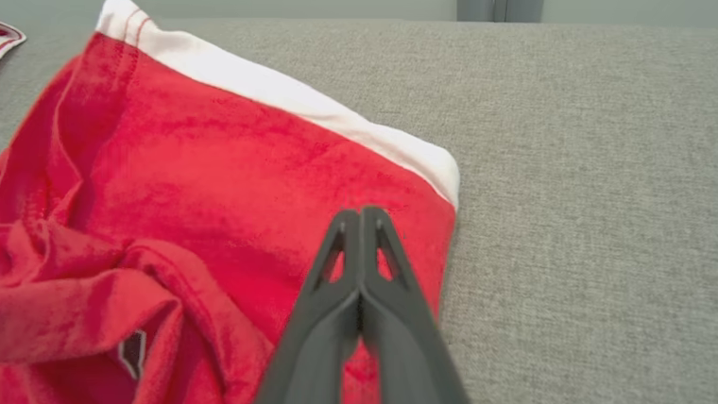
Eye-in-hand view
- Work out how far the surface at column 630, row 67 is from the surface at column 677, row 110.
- 37mm
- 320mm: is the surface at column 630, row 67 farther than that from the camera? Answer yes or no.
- no
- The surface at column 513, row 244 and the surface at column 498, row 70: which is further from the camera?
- the surface at column 498, row 70
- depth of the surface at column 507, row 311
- 157mm
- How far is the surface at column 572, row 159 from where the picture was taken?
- 193mm
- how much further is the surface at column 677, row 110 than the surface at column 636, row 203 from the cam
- 28mm
